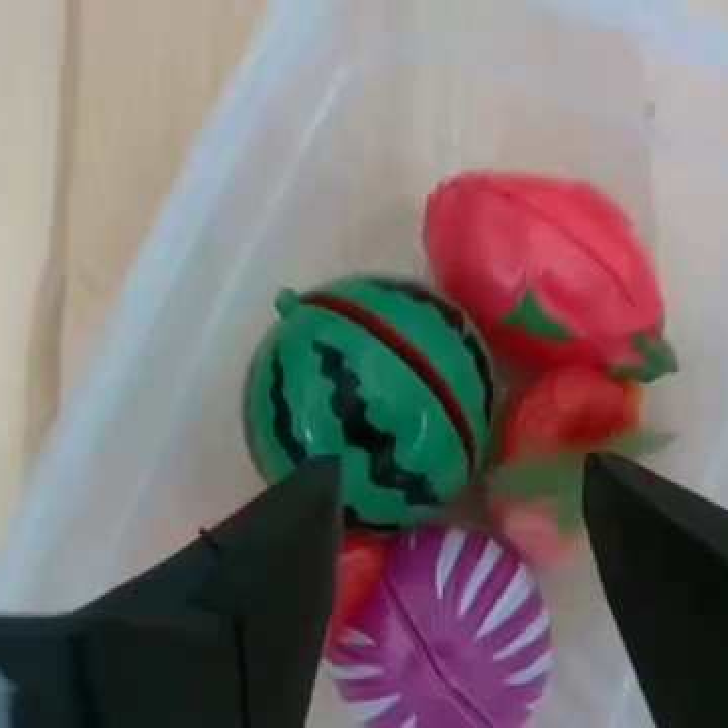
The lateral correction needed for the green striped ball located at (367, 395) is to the left.
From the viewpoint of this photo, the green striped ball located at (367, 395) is 0.14 m away.
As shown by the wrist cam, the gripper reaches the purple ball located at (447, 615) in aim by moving down.
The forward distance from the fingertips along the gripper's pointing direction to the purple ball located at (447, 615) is 0.02 m.
